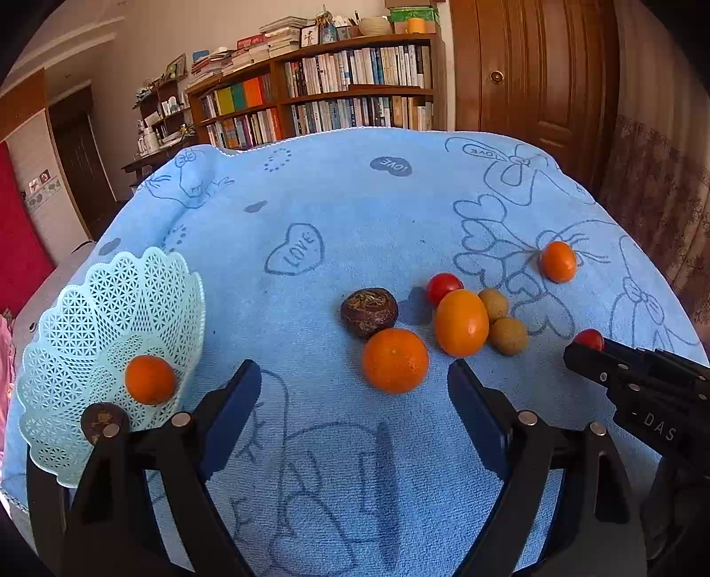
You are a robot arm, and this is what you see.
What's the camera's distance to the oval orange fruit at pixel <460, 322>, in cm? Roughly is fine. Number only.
16
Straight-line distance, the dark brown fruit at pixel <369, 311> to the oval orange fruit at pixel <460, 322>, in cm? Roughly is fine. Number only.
6
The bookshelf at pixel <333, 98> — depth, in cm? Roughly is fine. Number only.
110
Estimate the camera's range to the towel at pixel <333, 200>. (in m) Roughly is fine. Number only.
0.32
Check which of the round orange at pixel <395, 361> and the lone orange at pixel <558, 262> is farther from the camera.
lone orange
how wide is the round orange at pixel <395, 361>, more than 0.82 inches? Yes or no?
Yes
